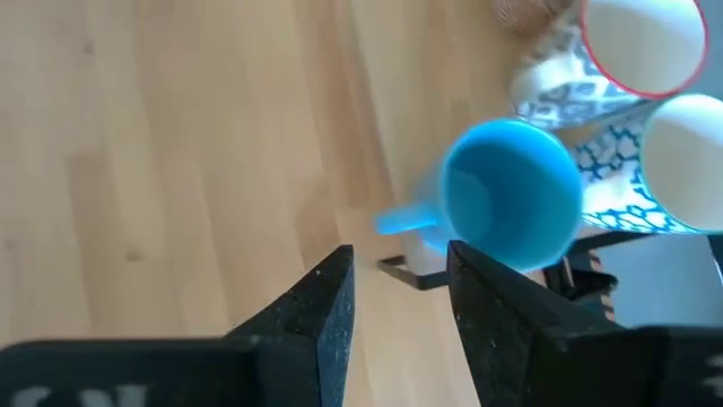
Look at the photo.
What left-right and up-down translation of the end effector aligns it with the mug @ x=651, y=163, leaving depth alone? Just 15.5 centimeters right and 0.4 centimeters up.
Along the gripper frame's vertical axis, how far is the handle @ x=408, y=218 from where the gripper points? Move the gripper 2.7 centimeters down.
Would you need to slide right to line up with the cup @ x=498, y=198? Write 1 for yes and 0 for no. 1
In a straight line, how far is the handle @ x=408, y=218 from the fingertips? 10.4 centimeters, roughly.
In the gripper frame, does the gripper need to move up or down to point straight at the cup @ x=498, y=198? The gripper should go down.
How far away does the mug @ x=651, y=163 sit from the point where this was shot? The mug @ x=651, y=163 sits about 20.8 centimeters away.
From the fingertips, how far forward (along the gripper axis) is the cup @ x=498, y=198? 16.5 centimeters or so.
